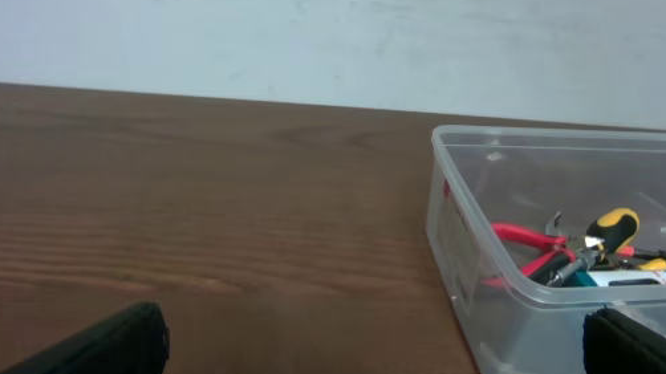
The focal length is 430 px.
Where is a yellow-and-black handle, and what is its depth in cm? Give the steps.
Position in the image: (614, 227)
Edge pixels: (606, 215), (624, 244)
Size in pixels = √((624 - 606)² + (244 - 215)²) = 34 px
Actual size ≈ 2.7 cm
Depth = focal length · actual size / size in pixels = 430 · 2.7 / 34 = 34.1 cm
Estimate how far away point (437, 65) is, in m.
0.60
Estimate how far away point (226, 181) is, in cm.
42.6
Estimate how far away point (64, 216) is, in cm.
35.5
